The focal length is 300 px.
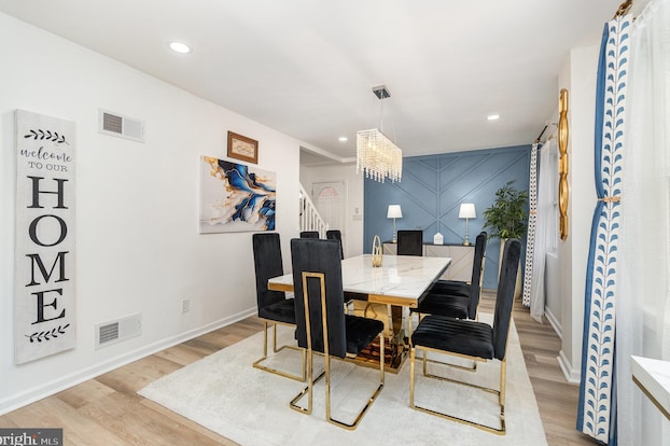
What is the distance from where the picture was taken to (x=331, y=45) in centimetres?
225

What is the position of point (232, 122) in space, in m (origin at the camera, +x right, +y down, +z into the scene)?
(-1.25, -1.22, 3.67)

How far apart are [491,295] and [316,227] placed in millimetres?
3165

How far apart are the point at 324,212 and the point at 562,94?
5.13 metres

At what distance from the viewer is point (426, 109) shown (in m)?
3.56

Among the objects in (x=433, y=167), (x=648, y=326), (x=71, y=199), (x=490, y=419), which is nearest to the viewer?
(x=648, y=326)

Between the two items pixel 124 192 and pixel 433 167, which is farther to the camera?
pixel 433 167

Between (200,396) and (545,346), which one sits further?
(545,346)

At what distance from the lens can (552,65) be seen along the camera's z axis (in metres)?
2.53

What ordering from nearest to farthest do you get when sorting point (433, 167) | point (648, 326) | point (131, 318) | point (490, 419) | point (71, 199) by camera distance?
point (648, 326) < point (490, 419) < point (71, 199) < point (131, 318) < point (433, 167)

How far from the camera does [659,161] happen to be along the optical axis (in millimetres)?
1366

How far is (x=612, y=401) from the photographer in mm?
1607

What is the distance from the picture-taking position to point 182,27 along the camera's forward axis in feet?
6.77

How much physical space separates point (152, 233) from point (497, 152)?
17.9ft

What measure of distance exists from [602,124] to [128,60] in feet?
11.1

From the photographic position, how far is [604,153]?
165 centimetres

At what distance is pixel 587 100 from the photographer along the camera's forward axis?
231 centimetres

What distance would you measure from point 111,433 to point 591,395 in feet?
8.78

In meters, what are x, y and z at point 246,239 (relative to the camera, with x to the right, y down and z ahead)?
(-1.14, 0.22, 3.91)

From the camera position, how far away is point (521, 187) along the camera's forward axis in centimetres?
528

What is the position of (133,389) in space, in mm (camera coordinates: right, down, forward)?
(-1456, 1199, 2183)

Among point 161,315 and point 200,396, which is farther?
point 161,315

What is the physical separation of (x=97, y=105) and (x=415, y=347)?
9.81ft
